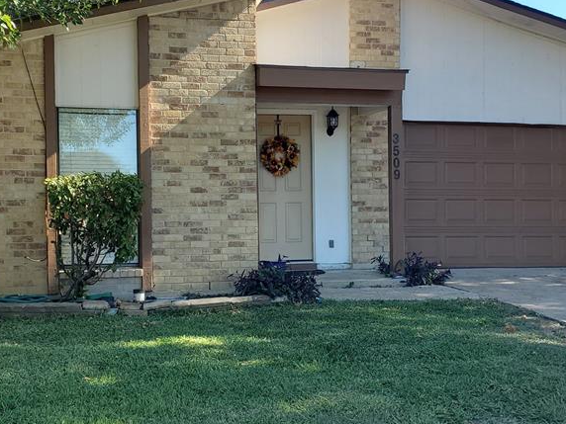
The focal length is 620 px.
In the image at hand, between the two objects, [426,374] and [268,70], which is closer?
[426,374]

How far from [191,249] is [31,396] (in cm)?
380

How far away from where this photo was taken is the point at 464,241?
10.2 metres

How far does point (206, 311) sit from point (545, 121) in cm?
683

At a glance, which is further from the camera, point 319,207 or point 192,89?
point 319,207

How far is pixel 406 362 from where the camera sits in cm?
492

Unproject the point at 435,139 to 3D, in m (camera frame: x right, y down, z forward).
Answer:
(2.45, -1.17, 10.13)

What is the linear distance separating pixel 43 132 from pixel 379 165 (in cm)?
508

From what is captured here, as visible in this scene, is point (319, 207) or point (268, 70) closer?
point (268, 70)

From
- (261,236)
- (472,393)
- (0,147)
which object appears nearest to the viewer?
(472,393)

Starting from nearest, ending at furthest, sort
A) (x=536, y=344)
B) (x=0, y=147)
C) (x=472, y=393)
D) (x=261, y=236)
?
(x=472, y=393) → (x=536, y=344) → (x=0, y=147) → (x=261, y=236)

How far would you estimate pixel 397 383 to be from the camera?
4.36m

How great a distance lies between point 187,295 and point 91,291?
3.74 ft

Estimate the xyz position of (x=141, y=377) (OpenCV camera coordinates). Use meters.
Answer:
(-1.02, 1.18, 4.44)

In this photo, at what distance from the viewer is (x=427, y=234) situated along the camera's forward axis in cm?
1008

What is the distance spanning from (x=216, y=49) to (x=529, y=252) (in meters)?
6.22

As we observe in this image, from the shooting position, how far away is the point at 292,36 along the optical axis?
9.41 meters

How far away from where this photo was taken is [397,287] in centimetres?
856

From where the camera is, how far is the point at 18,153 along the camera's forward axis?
7.18 meters

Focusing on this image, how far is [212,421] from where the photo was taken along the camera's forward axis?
142 inches

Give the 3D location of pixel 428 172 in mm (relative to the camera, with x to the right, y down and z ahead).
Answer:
(2336, -638, 10101)

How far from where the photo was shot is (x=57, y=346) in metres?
5.31

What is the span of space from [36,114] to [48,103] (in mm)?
197
